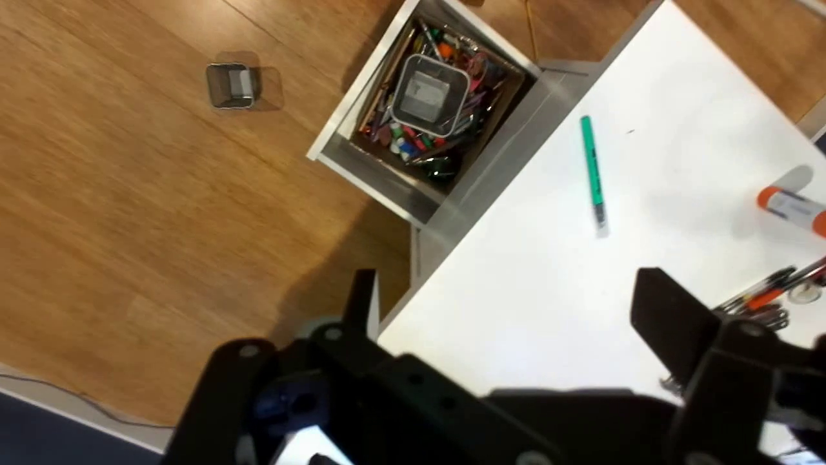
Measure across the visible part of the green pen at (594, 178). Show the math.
Physical span ≈ 12.6 cm
Endpoints: (584, 116), (602, 228)
Span in the image = √((602 - 584)² + (228 - 116)²) = 113 px
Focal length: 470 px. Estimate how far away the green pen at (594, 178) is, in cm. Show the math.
Distance from the camera = focal length · physical span / span in the image = 470 · 12.6 / 113 = 52.4 cm
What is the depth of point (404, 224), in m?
1.302
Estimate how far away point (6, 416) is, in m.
1.365
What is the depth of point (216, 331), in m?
1.437
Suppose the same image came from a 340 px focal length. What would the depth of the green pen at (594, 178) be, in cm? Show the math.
Distance from the camera = focal length · physical span / span in the image = 340 · 12.6 / 113 = 37.9 cm
